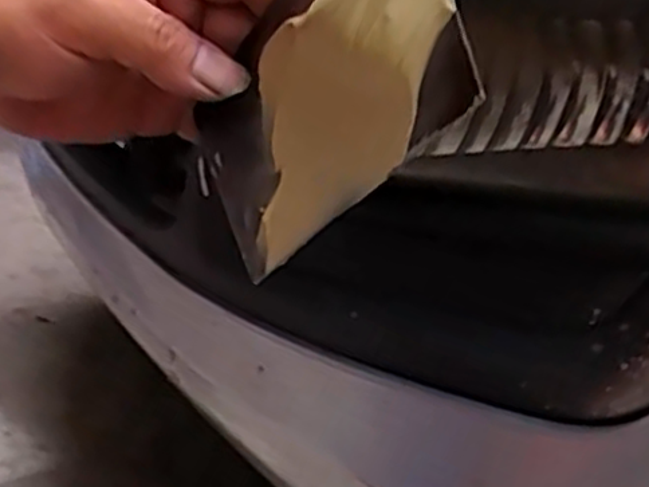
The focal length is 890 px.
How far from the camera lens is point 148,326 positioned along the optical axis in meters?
0.480

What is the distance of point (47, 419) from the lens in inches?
46.54

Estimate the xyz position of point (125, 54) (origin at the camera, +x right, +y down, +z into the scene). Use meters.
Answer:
(-0.066, -0.062, 0.292)

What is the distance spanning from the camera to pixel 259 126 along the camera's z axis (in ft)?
1.026

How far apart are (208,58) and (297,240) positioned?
0.070 meters

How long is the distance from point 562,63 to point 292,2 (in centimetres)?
11.1

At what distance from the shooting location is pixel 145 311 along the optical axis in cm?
48.2

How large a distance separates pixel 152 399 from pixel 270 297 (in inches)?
35.80

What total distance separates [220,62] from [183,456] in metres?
0.865

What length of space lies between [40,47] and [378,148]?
116mm

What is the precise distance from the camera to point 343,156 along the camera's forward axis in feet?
0.908

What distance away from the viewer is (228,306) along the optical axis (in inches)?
16.45

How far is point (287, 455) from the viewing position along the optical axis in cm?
36.7

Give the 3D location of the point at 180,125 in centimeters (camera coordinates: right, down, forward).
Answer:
(-5.7, -4.6, 34.8)

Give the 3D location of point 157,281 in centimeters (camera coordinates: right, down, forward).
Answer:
(-9.3, 2.1, 48.9)

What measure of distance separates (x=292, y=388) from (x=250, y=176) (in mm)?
97

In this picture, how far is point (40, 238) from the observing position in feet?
6.872

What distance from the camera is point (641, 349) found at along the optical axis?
0.851ft
